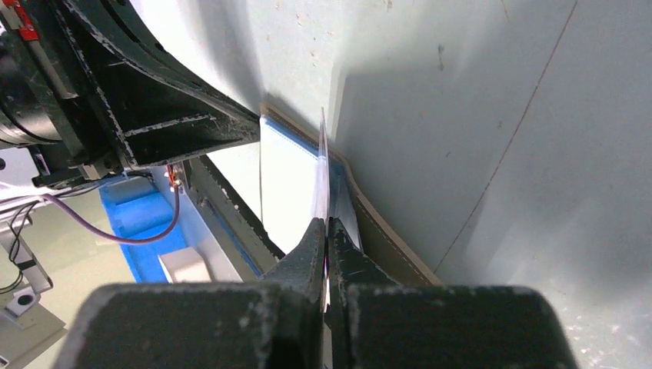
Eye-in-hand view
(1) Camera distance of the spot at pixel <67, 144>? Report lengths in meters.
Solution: About 0.182 meters.
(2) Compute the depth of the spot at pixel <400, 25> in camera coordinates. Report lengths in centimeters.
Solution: About 10.9 centimeters.
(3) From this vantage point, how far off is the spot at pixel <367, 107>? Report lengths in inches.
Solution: About 5.3 inches.
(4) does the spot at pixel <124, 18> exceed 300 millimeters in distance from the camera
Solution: No.
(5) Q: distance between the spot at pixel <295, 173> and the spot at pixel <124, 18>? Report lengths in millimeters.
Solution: About 133 millimeters.
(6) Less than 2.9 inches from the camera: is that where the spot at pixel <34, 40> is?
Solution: No.
